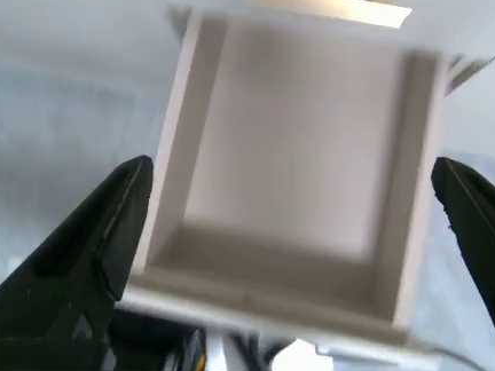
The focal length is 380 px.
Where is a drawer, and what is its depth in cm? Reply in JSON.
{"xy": [281, 251], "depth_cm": 61.0}
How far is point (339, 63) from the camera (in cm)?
60.2
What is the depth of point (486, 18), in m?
0.379
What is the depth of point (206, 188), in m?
0.624
